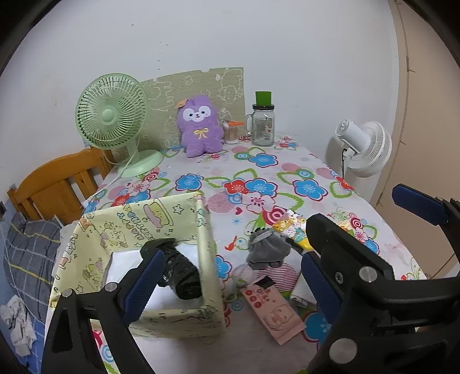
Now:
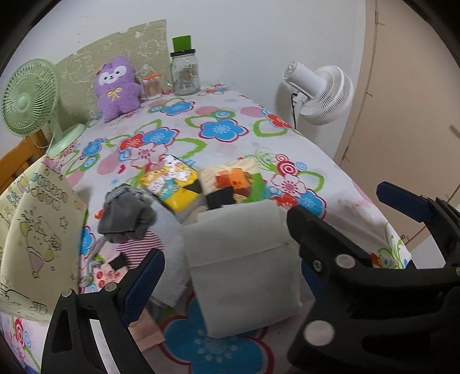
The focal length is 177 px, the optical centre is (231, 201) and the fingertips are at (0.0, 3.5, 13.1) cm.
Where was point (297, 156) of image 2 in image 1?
[360, 213]
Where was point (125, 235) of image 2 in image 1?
[269, 264]
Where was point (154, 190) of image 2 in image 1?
[288, 235]
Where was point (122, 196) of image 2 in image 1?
[271, 237]
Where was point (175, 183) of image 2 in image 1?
[303, 231]
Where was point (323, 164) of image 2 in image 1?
[376, 219]
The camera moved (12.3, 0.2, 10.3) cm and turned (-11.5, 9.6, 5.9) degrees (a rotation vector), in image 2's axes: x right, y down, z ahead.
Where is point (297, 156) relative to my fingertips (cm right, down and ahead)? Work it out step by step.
Same point in image 1: (360, 213)
Lens distortion: too large to triangulate
Depth ≈ 23.6 cm
Right of the camera ≈ 9.4 cm
Down from the camera ≈ -6.5 cm
From the fingertips = (right, down, depth) - fingertips = (9.4, -6.5, 23.6) - (0.0, 3.5, 13.1) = (9.4, -10.0, 10.5) cm
Is that point where the fingertips would close? no
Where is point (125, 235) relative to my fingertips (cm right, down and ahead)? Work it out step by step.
Same point in image 1: (269, 264)
Lens distortion: too large to triangulate
Depth ≈ 14.9 cm
Right of the camera ≈ -10.4 cm
Down from the camera ≈ 3.3 cm
From the fingertips = (right, down, depth) - fingertips = (-10.4, 3.3, 14.9) - (0.0, 3.5, 13.1) = (-10.4, -0.2, 1.8) cm
Is that point where the fingertips would close? no
